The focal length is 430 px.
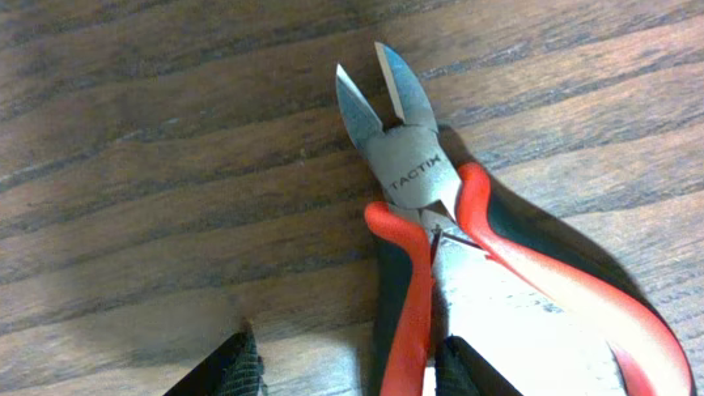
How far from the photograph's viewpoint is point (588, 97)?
3.36 inches

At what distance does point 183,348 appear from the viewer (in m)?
0.10

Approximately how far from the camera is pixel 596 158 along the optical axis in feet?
0.29

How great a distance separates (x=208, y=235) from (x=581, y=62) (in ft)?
0.27

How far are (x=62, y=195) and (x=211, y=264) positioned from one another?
0.109 ft

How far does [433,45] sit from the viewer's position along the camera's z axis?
0.269 ft

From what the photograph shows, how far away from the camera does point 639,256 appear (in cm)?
9.5

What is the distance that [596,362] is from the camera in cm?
10.1

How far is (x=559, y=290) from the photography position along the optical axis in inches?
3.59

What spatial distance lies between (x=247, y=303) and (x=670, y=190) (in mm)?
95

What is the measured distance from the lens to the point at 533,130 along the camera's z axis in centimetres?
8.7

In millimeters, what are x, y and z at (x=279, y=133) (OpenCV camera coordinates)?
(-14, -13, 85)

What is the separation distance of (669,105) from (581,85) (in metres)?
0.02

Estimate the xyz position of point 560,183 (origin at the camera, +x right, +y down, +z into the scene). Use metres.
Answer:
(0.044, -0.003, 0.090)

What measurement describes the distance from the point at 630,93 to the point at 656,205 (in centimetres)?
2.6

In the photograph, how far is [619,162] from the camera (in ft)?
0.29

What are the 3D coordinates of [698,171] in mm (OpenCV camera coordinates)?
(74, -6, 90)

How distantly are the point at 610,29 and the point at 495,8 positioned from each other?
0.02 metres
